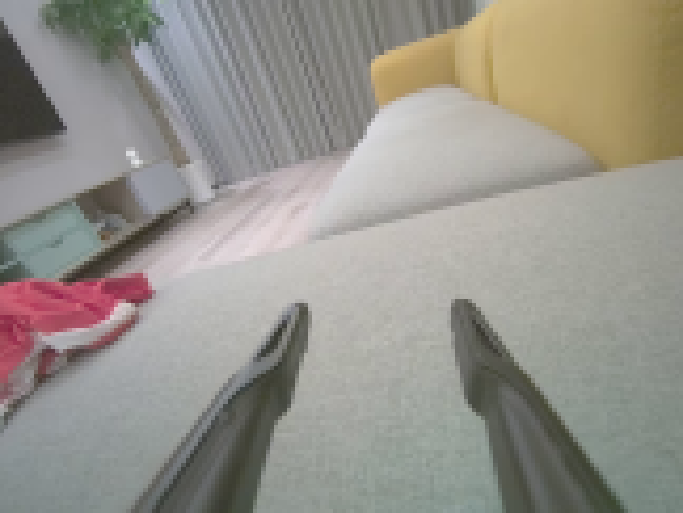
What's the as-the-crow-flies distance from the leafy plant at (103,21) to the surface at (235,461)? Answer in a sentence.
They're about 147.4 inches apart.
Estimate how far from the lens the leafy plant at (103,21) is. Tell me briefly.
Roughly 111.9 inches from the viewpoint.
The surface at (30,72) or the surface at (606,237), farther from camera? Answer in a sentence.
That would be the surface at (30,72).
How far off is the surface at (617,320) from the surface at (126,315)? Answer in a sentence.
That's roughly 19.5 inches.
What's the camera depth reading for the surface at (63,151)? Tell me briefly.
Close to 102.3 inches.
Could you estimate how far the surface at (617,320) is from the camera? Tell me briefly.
7.7 inches or so.
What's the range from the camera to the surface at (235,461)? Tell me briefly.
2.5 inches, roughly.
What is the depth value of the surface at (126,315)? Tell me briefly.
Roughly 17.4 inches from the viewpoint.
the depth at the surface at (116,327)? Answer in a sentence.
That's 16.9 inches.
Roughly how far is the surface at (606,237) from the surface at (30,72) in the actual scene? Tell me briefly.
Straight line: 129.8 inches.
